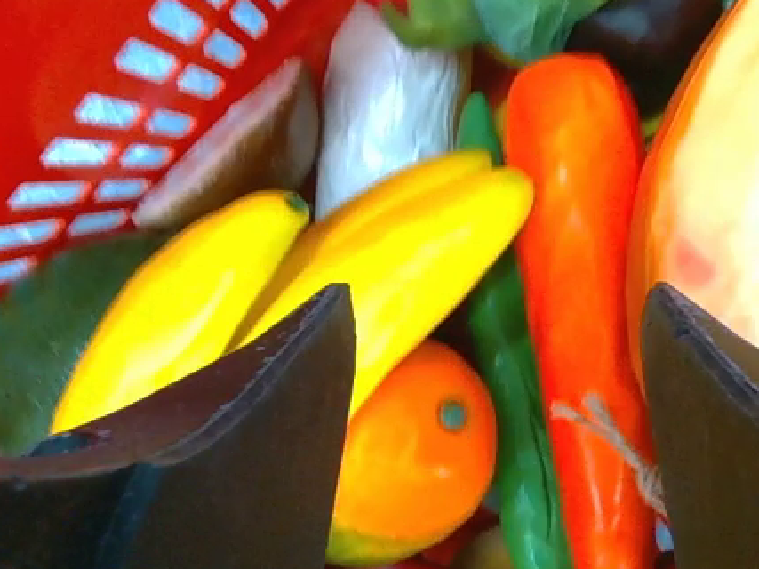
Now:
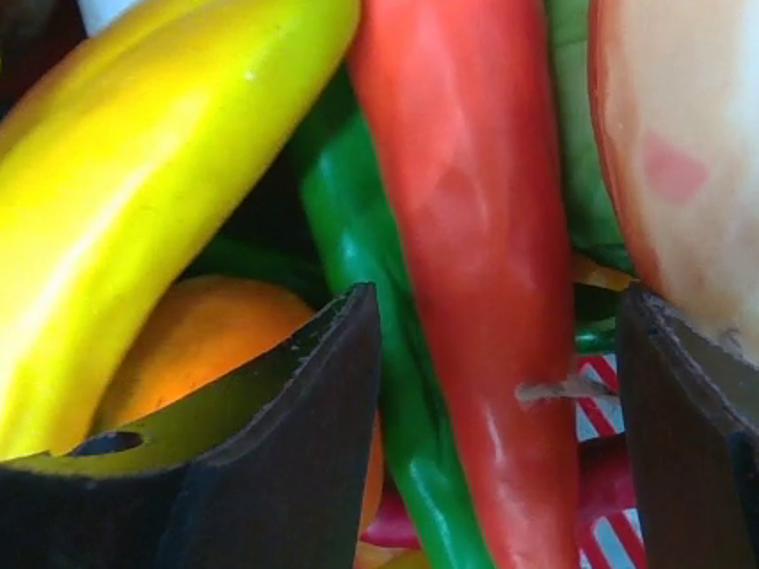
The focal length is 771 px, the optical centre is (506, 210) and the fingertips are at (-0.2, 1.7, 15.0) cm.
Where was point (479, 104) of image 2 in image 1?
[605, 272]
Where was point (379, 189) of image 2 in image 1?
[525, 327]
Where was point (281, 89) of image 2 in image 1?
[481, 246]
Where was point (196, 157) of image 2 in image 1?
[425, 284]
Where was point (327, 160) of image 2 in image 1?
[491, 303]
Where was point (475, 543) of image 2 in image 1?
out of view
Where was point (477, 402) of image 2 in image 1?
[584, 487]
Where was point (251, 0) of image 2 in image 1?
[468, 189]
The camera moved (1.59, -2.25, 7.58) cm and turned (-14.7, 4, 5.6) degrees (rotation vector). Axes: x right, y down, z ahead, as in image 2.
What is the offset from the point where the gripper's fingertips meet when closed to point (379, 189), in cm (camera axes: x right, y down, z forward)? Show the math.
Match in image 1: (525, 327)
Lens distortion: small
Without the rotation = (525, 327) rotated by (14.7, -4, -5.6) degrees = (473, 128)
Shift in x = 473 - 379 = 94 px
Pixels from centre = 473 - 506 = -33 px
Depth = (focal length * move right - pixels from centre * move ahead) / shift = (771 * 1.59 - (-33) * 7.58) / 94 = (1225.89 - (-250.14)) / 94 = 1476.03 / 94 = 15.7 cm
Right of the camera = (x - centre x) * depth / focal length = (379 - 506) * 15.7 / 771 = -2.6 cm
Down from the camera = (y - centre y) * depth / focal length = (189 - 210) * 15.7 / 771 = -0.4 cm
From the fingertips = (right, down, depth) - fingertips = (-2.6, -0.4, 15.7) - (-0.2, 1.7, 15.0) = (-2.4, -2.1, 0.7) cm
If I closed now, would that point be between the fingertips? no
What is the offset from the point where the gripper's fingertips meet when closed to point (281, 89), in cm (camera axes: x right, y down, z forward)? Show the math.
Match in image 1: (481, 246)
Lens distortion: small
Without the rotation = (481, 246) rotated by (14.7, -4, -5.6) degrees = (419, 51)
Shift in x = 419 - 281 = 138 px
Pixels from centre = 419 - 506 = -87 px
Depth = (focal length * move right - pixels from centre * move ahead) / shift = (771 * 1.59 - (-87) * 7.58) / 138 = (1225.89 - (-659.46)) / 138 = 1885.35 / 138 = 13.7 cm
Right of the camera = (x - centre x) * depth / focal length = (281 - 506) * 13.7 / 771 = -4.0 cm
Down from the camera = (y - centre y) * depth / focal length = (89 - 210) * 13.7 / 771 = -2.2 cm
From the fingertips = (right, down, depth) - fingertips = (-4.0, -2.2, 13.7) - (-0.2, 1.7, 15.0) = (-3.8, -3.9, -1.3) cm
If I closed now, would that point be between the fingertips? no
